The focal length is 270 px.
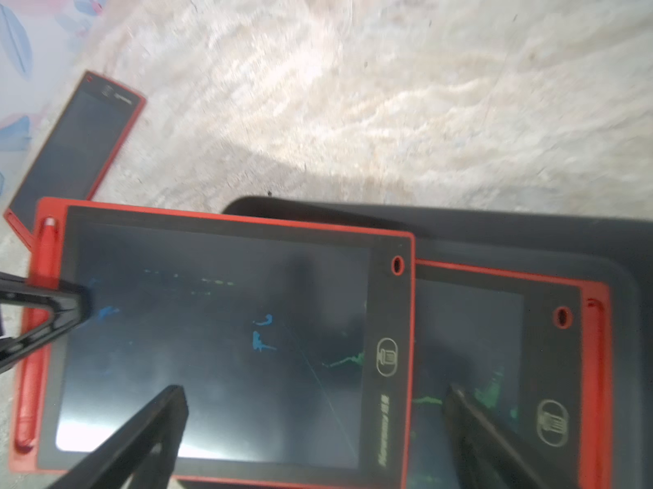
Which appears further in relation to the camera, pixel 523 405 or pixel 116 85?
pixel 116 85

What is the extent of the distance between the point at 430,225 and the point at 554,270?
0.08 meters

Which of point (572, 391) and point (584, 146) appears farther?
point (584, 146)

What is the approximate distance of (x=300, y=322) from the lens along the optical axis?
0.524 feet

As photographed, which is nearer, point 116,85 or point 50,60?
point 116,85

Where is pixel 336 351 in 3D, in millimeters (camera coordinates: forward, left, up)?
(158, -5, -57)

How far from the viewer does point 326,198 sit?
0.24 meters

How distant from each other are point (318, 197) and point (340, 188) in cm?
2.1

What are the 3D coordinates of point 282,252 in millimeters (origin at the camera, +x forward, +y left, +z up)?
(163, 27, -4)

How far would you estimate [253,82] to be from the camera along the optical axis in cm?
29.0

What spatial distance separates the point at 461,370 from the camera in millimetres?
172

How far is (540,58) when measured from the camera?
209 millimetres

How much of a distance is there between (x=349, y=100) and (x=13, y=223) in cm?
47.9

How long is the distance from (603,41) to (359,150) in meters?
0.18

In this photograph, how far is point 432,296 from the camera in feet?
0.60

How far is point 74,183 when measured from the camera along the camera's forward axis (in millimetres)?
341

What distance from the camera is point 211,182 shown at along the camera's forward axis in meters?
0.28

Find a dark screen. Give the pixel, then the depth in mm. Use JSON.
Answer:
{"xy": [218, 339], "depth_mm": 157}
